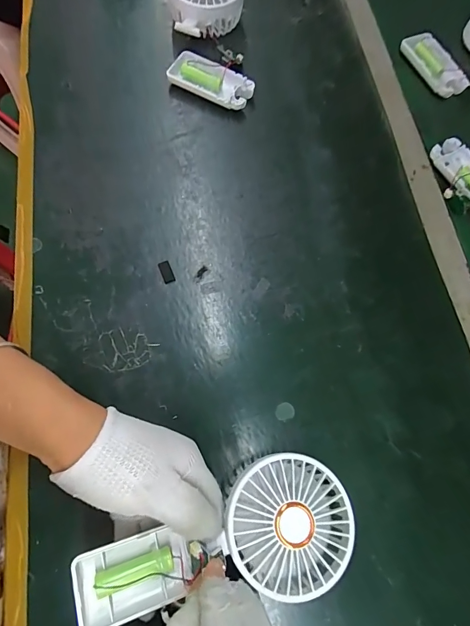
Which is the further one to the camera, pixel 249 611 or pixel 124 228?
pixel 124 228

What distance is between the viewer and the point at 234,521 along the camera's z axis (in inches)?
9.48

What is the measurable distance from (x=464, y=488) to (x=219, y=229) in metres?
0.311

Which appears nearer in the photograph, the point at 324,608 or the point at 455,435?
the point at 324,608

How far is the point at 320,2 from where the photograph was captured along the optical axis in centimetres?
48.9

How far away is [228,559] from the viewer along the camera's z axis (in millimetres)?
245

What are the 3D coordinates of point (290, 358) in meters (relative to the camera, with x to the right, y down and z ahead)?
(0.050, 0.041, 0.329)

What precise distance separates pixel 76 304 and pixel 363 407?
10.79 inches

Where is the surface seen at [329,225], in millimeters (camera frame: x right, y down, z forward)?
(96, -90, 379)

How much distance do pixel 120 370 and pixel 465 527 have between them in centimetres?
30.4

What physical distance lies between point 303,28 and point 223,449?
520 mm

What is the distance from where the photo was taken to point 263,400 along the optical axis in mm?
316

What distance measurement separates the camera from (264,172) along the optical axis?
0.398 metres

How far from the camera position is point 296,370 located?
0.326 m

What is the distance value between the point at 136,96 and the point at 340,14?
29.3 centimetres

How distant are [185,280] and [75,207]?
0.138 m

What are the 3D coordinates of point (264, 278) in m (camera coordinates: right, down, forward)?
(0.028, -0.034, 0.357)

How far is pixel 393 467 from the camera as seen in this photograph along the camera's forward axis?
0.990 ft

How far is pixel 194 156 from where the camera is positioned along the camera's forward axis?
39.6 centimetres

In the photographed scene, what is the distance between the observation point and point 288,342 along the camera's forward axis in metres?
0.334

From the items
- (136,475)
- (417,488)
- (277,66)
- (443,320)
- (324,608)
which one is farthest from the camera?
(277,66)

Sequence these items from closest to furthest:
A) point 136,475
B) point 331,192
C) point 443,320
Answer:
point 136,475
point 443,320
point 331,192

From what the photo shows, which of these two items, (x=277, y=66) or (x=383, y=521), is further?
(x=277, y=66)
